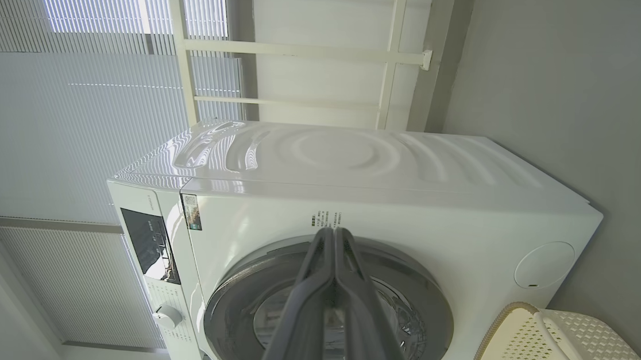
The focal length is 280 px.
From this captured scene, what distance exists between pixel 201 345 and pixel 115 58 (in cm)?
148.1

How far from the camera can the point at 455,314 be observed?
0.523 metres

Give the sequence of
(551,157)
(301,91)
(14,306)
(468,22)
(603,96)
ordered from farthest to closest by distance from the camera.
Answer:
1. (14,306)
2. (301,91)
3. (468,22)
4. (551,157)
5. (603,96)

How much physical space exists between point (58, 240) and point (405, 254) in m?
2.397

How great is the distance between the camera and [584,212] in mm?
433

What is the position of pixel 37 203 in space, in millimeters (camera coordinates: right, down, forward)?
(-1820, 147, 1772)

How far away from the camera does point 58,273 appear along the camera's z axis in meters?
1.970

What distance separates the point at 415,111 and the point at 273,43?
69.0 centimetres

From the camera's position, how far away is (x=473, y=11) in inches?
39.53

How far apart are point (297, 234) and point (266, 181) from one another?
0.102 metres

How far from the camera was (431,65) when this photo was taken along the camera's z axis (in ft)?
3.891

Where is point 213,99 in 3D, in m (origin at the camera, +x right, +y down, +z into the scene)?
(-0.511, -0.384, 1.413)

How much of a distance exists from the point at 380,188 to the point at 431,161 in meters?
0.206

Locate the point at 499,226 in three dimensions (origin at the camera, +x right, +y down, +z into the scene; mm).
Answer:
(290, 74, 441)

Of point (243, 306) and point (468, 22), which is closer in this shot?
point (243, 306)

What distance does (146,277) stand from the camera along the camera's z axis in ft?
1.703

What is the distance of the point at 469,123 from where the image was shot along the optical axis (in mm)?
972

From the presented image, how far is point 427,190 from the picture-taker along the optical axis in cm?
47.5

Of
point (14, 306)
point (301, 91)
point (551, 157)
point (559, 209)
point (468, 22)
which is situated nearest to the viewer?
point (559, 209)

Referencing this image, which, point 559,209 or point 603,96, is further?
point 603,96

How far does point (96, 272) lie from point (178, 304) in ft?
6.506

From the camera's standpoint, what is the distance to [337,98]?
54.53 inches

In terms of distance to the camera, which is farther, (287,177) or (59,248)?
(59,248)
